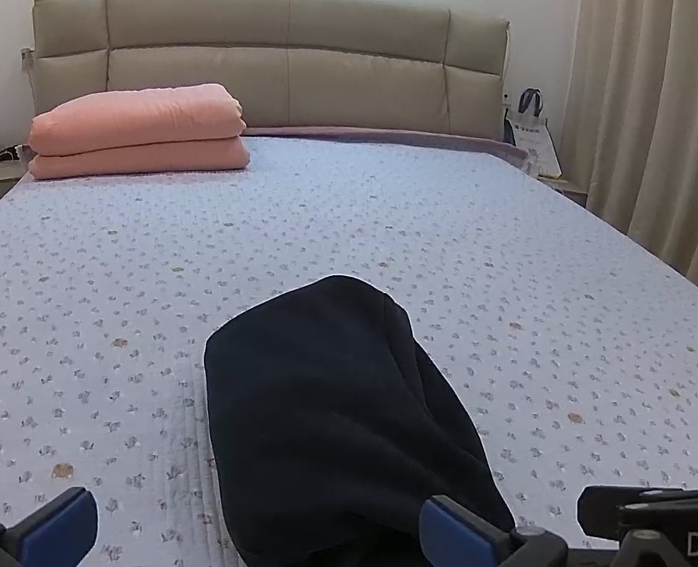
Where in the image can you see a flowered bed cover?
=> (47, 328)
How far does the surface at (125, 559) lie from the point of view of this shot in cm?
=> 36.0 cm
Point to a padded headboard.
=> (269, 56)
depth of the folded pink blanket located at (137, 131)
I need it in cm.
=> 136.9 cm
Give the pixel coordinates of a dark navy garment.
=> (341, 427)
